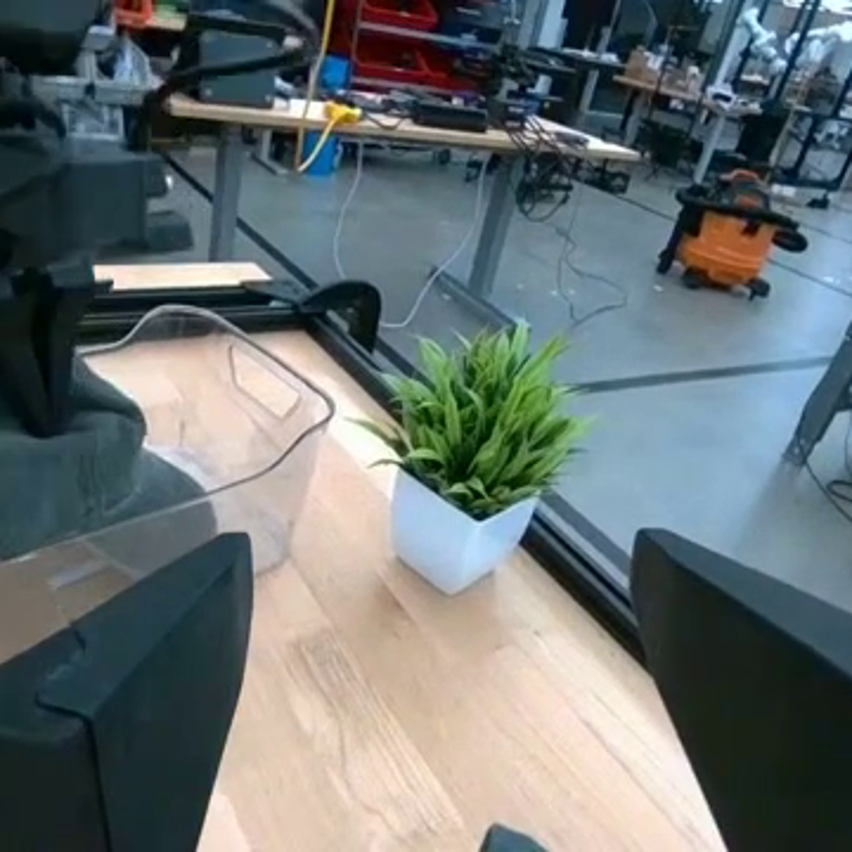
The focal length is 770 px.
- Is the green potted plant left or right of the gripper, and by how much? I need it in m.
- 0.06 metres right
- Question for the scene: gripper goes 0.2 metres ahead in its facing direction — is the green potted plant still beyond it? (yes/no)
- yes
